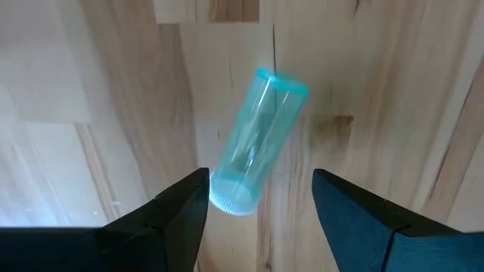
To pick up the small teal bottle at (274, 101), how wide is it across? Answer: approx. 2.4 centimeters
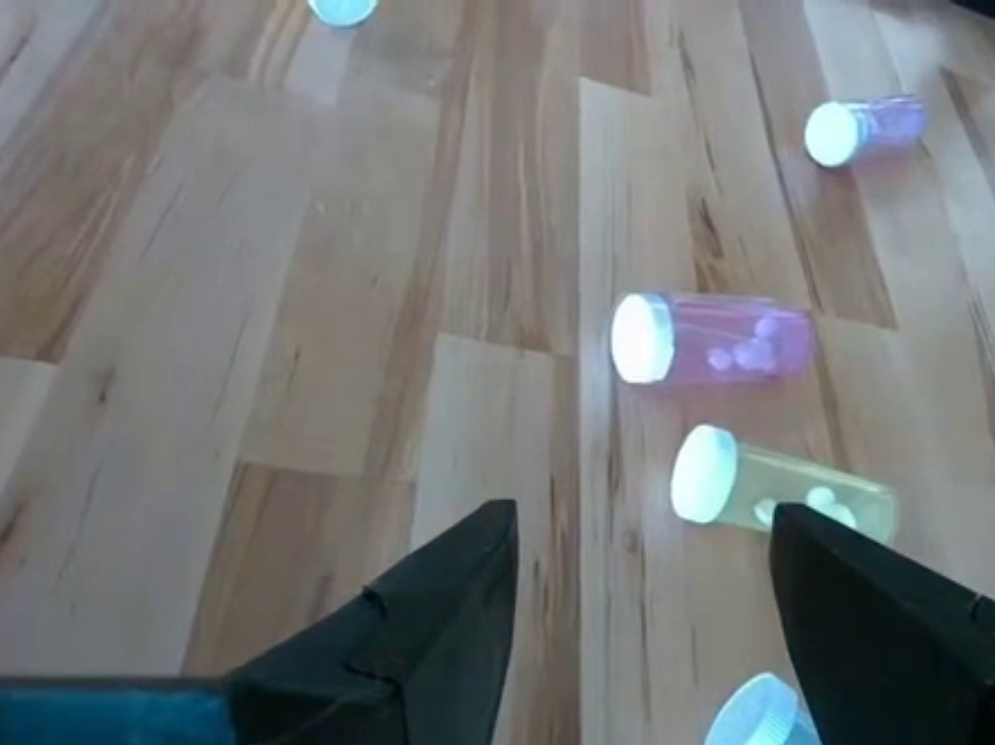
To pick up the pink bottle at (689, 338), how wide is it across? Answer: approx. 2.6 centimeters
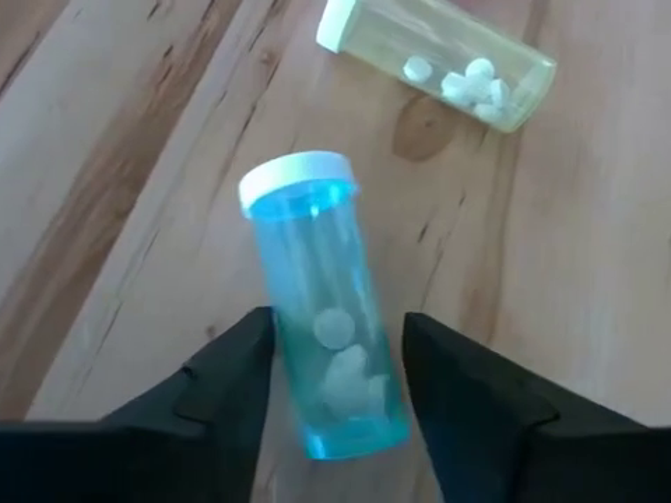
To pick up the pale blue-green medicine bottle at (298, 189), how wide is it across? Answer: approx. 2.2 centimeters
